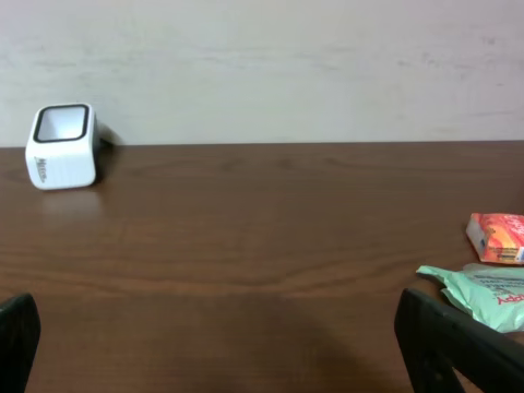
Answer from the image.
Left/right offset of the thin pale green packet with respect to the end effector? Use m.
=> 0.247m right
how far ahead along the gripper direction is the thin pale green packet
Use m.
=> 0.160m
